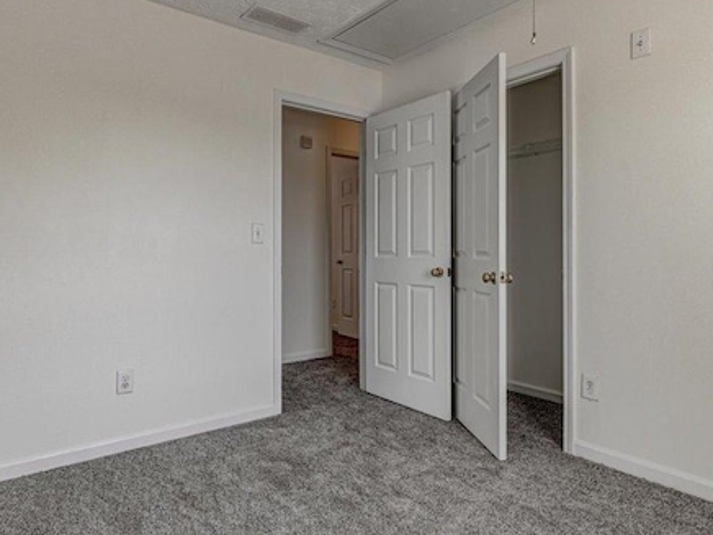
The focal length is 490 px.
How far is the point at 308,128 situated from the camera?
185 inches

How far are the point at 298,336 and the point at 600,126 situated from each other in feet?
10.1

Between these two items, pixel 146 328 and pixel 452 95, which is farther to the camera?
pixel 452 95

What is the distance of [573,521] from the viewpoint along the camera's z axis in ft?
6.29

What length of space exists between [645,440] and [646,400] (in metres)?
0.19

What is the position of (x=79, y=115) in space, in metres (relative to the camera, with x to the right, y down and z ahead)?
(-1.36, -0.75, 2.33)

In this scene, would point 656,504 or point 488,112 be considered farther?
point 488,112

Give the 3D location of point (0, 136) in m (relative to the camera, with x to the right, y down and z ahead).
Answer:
(-1.61, -0.59, 2.11)

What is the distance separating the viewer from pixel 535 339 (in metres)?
3.75

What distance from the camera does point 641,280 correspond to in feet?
7.62

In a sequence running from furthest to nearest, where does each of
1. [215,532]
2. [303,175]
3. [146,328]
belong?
1. [303,175]
2. [146,328]
3. [215,532]

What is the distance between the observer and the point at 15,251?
2.16 metres

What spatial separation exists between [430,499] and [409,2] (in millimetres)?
2432

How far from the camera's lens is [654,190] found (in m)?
2.27

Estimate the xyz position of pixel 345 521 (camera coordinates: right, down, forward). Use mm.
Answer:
(-45, 953, 1871)

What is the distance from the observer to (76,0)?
91.4 inches

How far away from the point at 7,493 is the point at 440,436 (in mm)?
2086

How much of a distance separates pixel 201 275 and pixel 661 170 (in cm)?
233

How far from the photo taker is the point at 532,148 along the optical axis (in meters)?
3.71

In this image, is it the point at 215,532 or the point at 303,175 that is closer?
the point at 215,532

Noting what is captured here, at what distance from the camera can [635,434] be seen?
2355 millimetres

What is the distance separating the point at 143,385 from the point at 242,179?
4.24 feet

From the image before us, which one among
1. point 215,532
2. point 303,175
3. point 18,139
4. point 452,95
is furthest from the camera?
point 303,175
